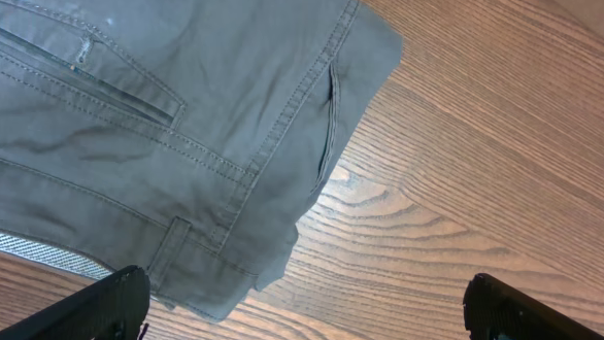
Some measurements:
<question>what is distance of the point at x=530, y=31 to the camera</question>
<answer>32.9cm</answer>
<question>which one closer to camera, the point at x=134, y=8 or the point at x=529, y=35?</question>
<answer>the point at x=134, y=8</answer>
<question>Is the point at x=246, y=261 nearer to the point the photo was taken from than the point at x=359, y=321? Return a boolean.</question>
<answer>true</answer>
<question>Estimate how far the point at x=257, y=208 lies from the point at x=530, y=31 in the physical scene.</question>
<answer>32.8cm</answer>
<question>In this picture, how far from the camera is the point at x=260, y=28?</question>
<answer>22.0cm</answer>
